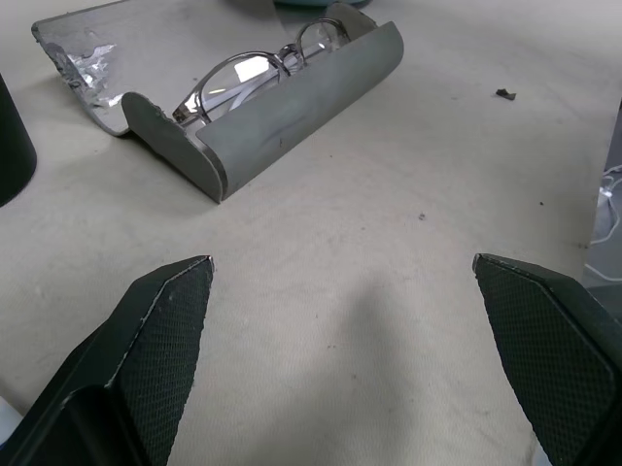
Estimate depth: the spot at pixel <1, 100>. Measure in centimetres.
The distance between the lens and the spot at pixel <1, 100> is 13.7 cm.
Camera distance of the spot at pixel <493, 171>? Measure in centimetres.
The camera is separated from the spot at pixel <493, 171> by 19.4 cm.
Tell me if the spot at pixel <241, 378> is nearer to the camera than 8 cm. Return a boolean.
false
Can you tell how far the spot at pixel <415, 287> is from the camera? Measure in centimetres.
The camera sees the spot at pixel <415, 287> at a depth of 14.4 cm.
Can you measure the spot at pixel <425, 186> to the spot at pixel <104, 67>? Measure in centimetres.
A straight line from the spot at pixel <425, 186> to the spot at pixel <104, 67> would be 16.5 cm long.
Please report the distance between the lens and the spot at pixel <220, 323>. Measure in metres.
The spot at pixel <220, 323> has a depth from the camera of 0.126 m.
